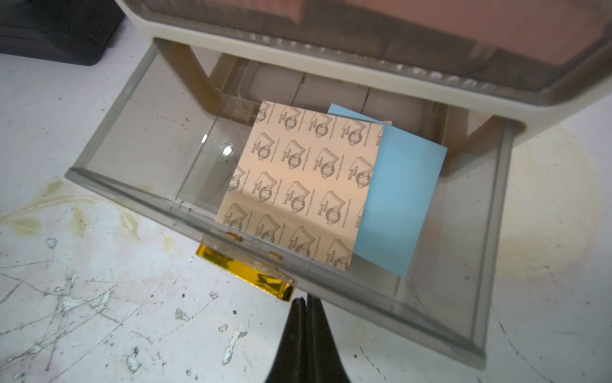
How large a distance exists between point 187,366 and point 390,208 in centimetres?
15.8

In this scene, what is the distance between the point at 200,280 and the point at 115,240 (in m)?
0.08

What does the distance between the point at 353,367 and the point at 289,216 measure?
10.0 centimetres

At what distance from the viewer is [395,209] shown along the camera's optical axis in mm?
121

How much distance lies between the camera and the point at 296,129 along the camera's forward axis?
130 mm

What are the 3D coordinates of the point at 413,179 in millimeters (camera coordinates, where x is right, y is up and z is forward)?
(64, 5, 124)

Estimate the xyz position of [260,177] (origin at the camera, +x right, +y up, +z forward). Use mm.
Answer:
(-25, 5, 126)

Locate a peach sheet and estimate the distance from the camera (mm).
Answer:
(297, 178), 122 mm

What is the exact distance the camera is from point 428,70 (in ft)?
0.28

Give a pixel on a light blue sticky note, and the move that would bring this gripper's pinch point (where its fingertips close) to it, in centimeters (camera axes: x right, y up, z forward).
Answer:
(403, 199), offset (5.7, 4.4, 2.7)

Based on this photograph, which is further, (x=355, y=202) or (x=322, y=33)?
(x=355, y=202)

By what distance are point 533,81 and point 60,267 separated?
0.29m

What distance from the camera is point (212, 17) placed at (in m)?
0.10

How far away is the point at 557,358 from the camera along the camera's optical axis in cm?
13.0

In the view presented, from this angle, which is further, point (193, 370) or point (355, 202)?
point (193, 370)

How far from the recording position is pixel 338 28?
0.08 metres

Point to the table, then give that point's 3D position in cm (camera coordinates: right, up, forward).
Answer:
(99, 298), at (-14.6, -7.4, 15.3)

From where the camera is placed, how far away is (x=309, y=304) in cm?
9.1

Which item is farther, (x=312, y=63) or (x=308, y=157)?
(x=308, y=157)

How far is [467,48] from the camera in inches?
2.94
